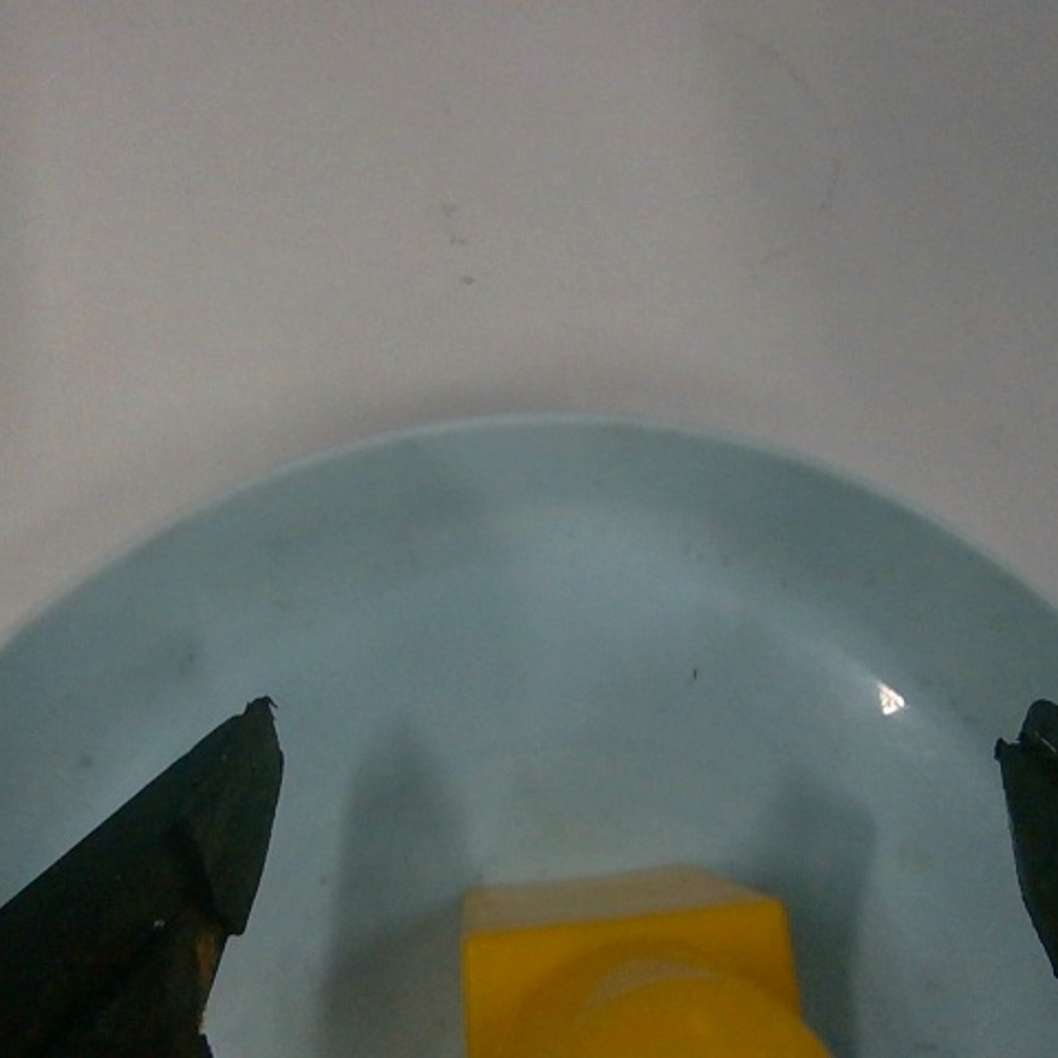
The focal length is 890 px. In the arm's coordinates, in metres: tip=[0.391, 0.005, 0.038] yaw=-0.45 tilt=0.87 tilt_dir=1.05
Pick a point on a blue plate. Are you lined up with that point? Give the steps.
Blue plate: pixel (565, 620)
Spot straight below the gripper: (609, 769)
Offset right in the picture: about -0.007 m
Offset up in the picture: about 0.021 m
Picture right, in the arm's axes = (cos(yaw), sin(yaw)) = (cos(-0.45), sin(-0.45)) = (0.900, -0.435)
Picture up, in the arm's axes = (-sin(yaw), cos(yaw)) = (0.435, 0.900)
Move = offset right * picture right + offset up * picture up = -0.007 * (0.900, -0.435) + 0.021 * (0.435, 0.900) = (0.003, 0.022) m
Goal = tip + move = (0.391, 0.005) + (0.003, 0.022) = (0.394, 0.027) m
Length of the move = sqrt(0.003^2 + 0.022^2) = 0.022 m
Lined up (within 0.02 m)? 0.022 >= 0.02, so no
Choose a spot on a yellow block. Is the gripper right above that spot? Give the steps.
Yellow block: pixel (631, 970)
Spot straight below the gripper: (609, 769)
Offset right in the picture: about -0.005 m (measured in the arm's xy plane; from this camera angle, the point appears right of the landing spot)
Offset up in the picture: about -0.021 m
Picture right, in the arm's axes = (cos(yaw), sin(yaw)) = (cos(-0.45), sin(-0.45)) = (0.900, -0.435)
Picture up, in the arm's axes = (-sin(yaw), cos(yaw)) = (0.435, 0.900)
Move = offset right * picture right + offset up * picture up = -0.005 * (0.900, -0.435) + (-0.021) * (0.435, 0.900) = (-0.014, -0.017) m
Goal = tip + move = (0.391, 0.005) + (-0.014, -0.017) = (0.377, -0.012) m
Length of the move = sqrt((-0.014)^2 + (-0.017)^2) = 0.022 m
Lined up (within 0.02 m)? 0.022 >= 0.02, so no
